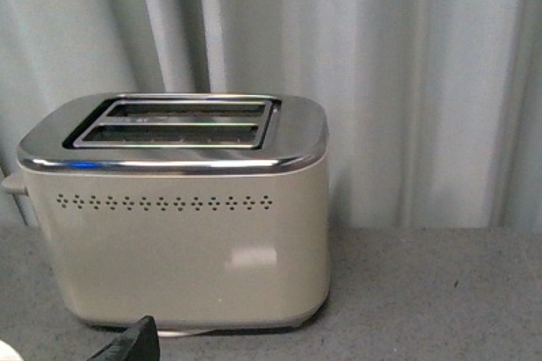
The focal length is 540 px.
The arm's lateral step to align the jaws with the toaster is 12.0 cm left.
